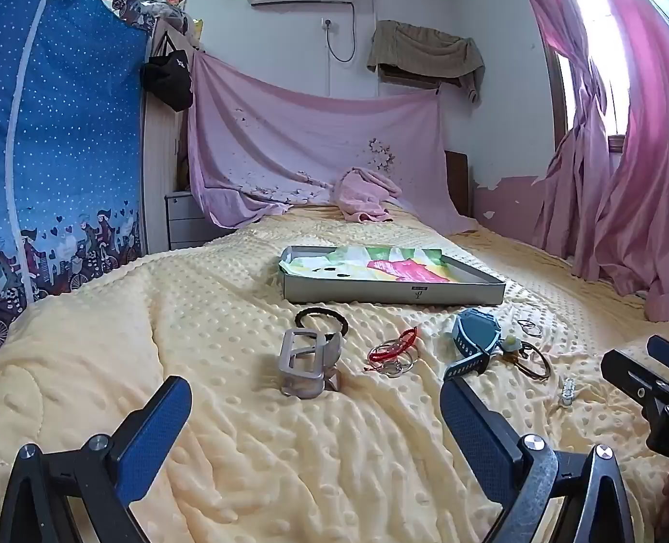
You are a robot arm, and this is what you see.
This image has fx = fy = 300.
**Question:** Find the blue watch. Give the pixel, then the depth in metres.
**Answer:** [475, 340], 0.283 metres

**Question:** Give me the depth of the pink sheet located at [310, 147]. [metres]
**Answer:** 1.742

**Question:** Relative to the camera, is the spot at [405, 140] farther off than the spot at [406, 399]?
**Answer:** Yes

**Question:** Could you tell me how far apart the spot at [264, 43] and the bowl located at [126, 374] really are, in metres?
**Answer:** No bowl in view

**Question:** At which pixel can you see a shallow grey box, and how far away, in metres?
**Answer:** [393, 291], 0.389 metres

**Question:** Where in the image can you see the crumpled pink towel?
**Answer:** [363, 195]

